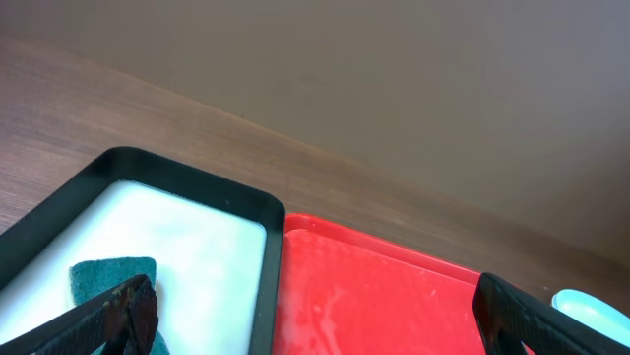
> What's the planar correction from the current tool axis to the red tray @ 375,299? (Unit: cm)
It's 6.6 cm right and 20.2 cm down in the gripper's frame.
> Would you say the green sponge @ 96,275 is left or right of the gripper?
left
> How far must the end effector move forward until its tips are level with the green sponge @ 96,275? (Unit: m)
0.095 m forward.
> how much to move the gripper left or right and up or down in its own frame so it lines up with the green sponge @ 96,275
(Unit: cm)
It's 15.0 cm left and 8.4 cm down.
